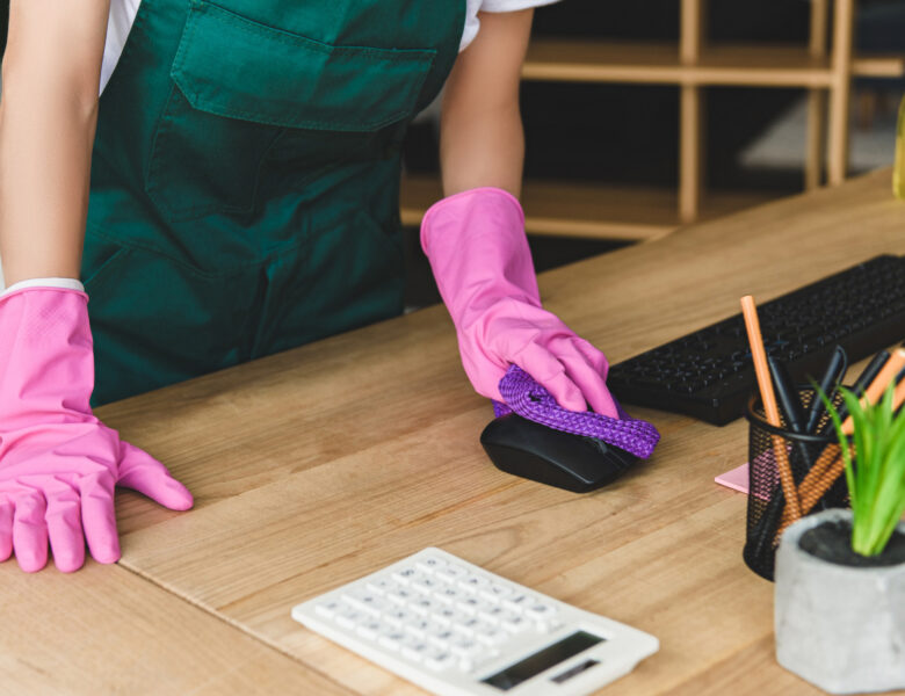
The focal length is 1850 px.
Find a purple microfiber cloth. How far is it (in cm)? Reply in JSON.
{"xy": [572, 420], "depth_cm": 116.5}
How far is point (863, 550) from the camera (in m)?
0.91
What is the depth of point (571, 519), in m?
1.11
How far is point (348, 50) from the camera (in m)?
1.37
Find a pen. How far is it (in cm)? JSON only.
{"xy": [769, 404], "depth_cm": 103.6}
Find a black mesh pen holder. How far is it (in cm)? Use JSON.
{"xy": [770, 484], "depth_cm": 101.3}
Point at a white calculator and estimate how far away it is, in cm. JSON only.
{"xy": [473, 631], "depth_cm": 95.7}
